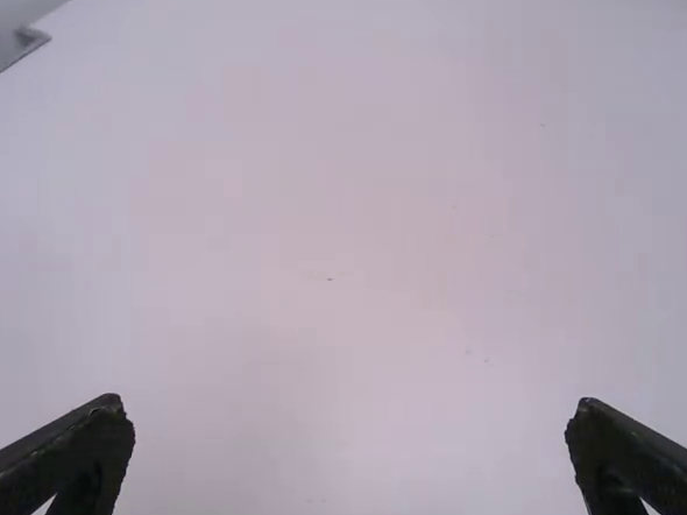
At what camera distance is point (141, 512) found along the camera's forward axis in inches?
6.62

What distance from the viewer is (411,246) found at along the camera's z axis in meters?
0.23

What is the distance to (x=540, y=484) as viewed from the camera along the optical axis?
170mm

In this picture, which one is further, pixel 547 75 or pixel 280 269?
pixel 547 75

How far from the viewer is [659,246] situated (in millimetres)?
226

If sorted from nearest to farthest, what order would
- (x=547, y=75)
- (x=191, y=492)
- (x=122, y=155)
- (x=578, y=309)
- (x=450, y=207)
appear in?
(x=191, y=492) < (x=578, y=309) < (x=450, y=207) < (x=122, y=155) < (x=547, y=75)

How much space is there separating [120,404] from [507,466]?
0.474 ft

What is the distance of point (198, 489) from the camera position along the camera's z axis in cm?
17.2

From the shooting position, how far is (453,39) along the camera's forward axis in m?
0.33

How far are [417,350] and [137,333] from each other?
0.13m

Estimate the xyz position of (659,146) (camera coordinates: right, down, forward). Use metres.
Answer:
(0.186, -0.065, 0.263)

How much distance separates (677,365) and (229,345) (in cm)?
19.5

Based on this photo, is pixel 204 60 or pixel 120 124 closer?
pixel 120 124

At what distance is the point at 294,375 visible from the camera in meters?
0.20

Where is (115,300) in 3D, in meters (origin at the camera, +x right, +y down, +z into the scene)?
(-0.109, 0.020, 0.217)

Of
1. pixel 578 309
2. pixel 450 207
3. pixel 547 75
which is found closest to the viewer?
pixel 578 309

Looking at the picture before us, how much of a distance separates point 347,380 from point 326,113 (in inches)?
6.69

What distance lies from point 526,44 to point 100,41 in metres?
0.31

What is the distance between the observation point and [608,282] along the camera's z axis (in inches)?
8.49

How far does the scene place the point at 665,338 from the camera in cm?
20.0

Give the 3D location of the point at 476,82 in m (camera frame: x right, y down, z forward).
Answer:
(0.088, -0.116, 0.298)

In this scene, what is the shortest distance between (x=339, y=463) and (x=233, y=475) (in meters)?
0.04

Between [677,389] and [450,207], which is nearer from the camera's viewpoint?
[677,389]
